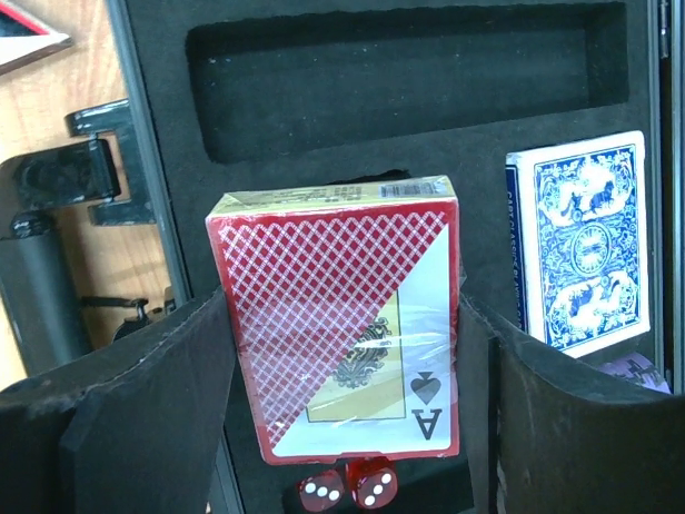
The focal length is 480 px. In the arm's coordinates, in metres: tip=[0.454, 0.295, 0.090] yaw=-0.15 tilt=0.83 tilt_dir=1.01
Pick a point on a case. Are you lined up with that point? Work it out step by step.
Case: pixel (308, 82)
Going straight down, the gripper lands at: (345, 301)
Gap right in the image ≈ 0.000 m
Gap up in the image ≈ 0.073 m
Image right, in the arm's axes = (cos(yaw), sin(yaw)) = (cos(-0.15), sin(-0.15)) = (0.989, -0.149)
Image up, in the arm's axes = (-sin(yaw), cos(yaw)) = (0.149, 0.989)
Move = gap right × image right + gap up × image up = 0.000 × (0.989, -0.149) + 0.073 × (0.149, 0.989) = (0.011, 0.072) m
Goal = tip + move = (0.454, 0.295) + (0.011, 0.072) = (0.465, 0.367) m
Distance to move = √(0.011² + 0.072²) = 0.073 m
Lined up (within 0.02 m)? 0.073 ≥ 0.02, so no
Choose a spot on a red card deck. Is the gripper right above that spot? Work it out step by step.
Red card deck: pixel (338, 253)
Going straight down, the gripper lands at: (345, 301)
Gap right in the image ≈ -0.010 m
Gap up in the image ≈ 0.019 m
Image right, in the arm's axes = (cos(yaw), sin(yaw)) = (cos(-0.15), sin(-0.15)) = (0.989, -0.149)
Image up, in the arm's axes = (-sin(yaw), cos(yaw)) = (0.149, 0.989)
Move = gap right × image right + gap up × image up = -0.010 × (0.989, -0.149) + 0.019 × (0.149, 0.989) = (-0.007, 0.020) m
Goal = tip + move = (0.454, 0.295) + (-0.007, 0.020) = (0.447, 0.315) m
Distance to move = √((-0.007)² + 0.020²) = 0.021 m
Lined up (within 0.02 m)? 0.021 ≥ 0.02, so no
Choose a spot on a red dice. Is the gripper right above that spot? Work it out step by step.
Red dice: pixel (370, 474)
Going straight down, the gripper lands at: (345, 301)
Gap right in the image ≈ 0.018 m
Gap up in the image ≈ -0.077 m
Image right, in the arm's axes = (cos(yaw), sin(yaw)) = (cos(-0.15), sin(-0.15)) = (0.989, -0.149)
Image up, in the arm's axes = (-sin(yaw), cos(yaw)) = (0.149, 0.989)
Move = gap right × image right + gap up × image up = 0.018 × (0.989, -0.149) + (-0.077) × (0.149, 0.989) = (0.006, -0.079) m
Goal = tip + move = (0.454, 0.295) + (0.006, -0.079) = (0.460, 0.216) m
Distance to move = √(0.006² + (-0.079)²) = 0.079 m
Lined up (within 0.02 m)? 0.079 ≥ 0.02, so no
